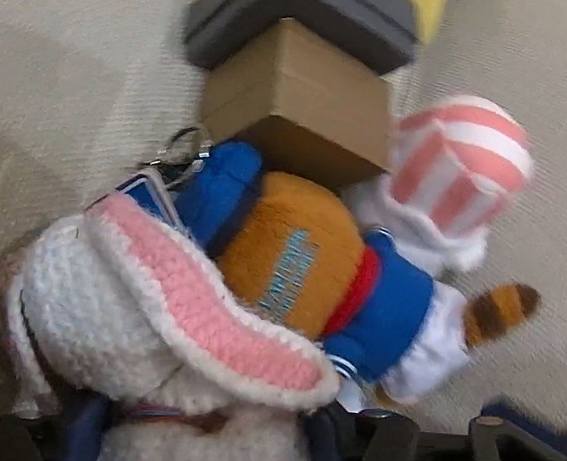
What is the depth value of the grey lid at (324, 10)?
Depth: 6.9 inches.

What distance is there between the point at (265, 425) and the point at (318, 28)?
Around 5.5 inches.

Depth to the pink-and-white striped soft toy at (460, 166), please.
Approximately 7.2 inches.

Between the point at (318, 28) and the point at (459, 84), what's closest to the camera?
The point at (318, 28) is the nearer one.

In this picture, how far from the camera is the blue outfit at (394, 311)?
Estimated at 6.9 inches.

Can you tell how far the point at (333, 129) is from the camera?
Somewhere near 7.0 inches.

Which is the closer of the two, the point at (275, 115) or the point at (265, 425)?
The point at (265, 425), by the look of it.

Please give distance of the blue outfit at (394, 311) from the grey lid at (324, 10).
Around 4.3 inches.

